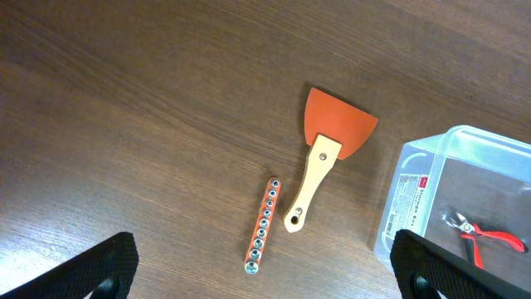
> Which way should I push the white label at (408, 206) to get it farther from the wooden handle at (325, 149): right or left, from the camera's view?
right
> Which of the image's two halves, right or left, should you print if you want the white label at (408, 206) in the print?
right
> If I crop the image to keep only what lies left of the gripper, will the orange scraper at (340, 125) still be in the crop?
no
